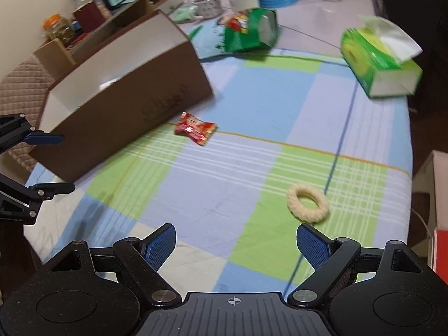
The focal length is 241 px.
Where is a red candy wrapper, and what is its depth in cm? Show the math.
Pixel: (196, 128)
Edge pixels: (190, 139), (199, 120)
Apparent span = sqrt((199 - 190)^2 + (139 - 120)^2) = 21 px
Real span ≈ 3.3 cm
Depth = focal length * real span / apparent span = 241 * 3.3 / 21 = 37.9 cm
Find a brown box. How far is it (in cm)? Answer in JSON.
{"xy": [128, 108], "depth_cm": 35.0}
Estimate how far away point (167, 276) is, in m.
0.267
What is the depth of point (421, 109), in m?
1.082
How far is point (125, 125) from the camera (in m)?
0.371
